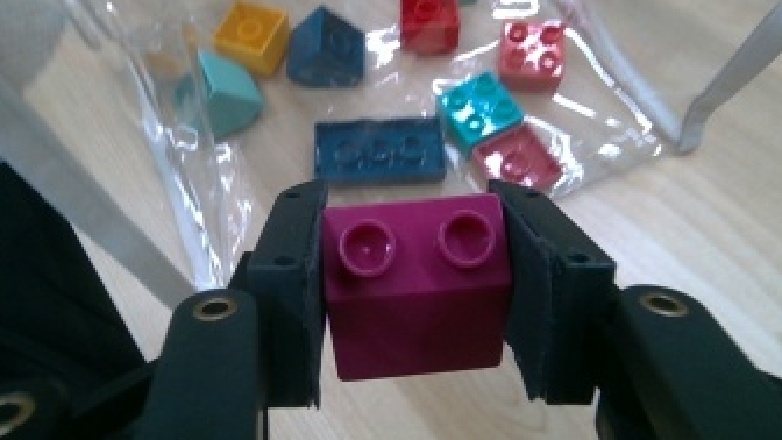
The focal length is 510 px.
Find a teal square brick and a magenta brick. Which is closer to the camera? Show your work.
Teal square brick: at (480, 108), depth ≈ 24.6 cm
Magenta brick: at (415, 257), depth ≈ 9.0 cm
Comparison: 9.0 < 24.6
Closer: magenta brick
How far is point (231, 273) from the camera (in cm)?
23.8
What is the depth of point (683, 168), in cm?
24.5
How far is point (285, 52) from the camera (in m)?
0.284
